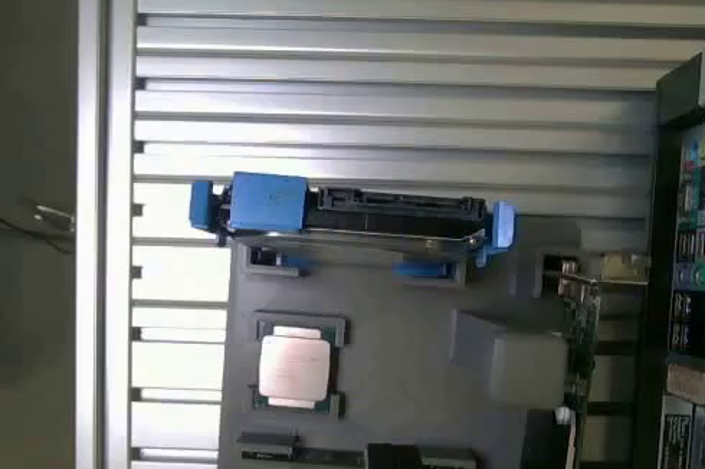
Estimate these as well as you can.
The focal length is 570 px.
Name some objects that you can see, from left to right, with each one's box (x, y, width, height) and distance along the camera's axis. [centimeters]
1. black and blue fan bracket: [188, 173, 329, 105]; 20.5 cm
2. gray block: [450, 311, 118, 99]; 21.7 cm

